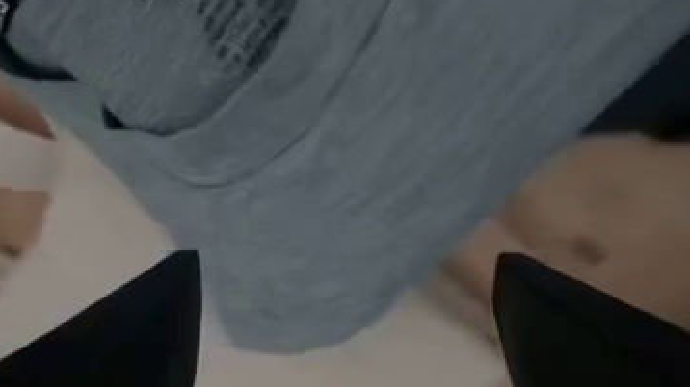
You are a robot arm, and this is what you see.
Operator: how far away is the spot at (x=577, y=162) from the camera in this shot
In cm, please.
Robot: 25.1 cm
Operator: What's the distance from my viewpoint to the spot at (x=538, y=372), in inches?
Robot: 3.7 in
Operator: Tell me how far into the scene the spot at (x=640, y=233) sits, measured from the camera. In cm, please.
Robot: 25.2 cm
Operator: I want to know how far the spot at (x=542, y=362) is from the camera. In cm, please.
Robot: 9.3 cm
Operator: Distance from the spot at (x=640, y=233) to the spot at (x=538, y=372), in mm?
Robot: 179 mm
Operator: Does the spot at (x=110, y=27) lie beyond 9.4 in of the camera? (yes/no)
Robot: No
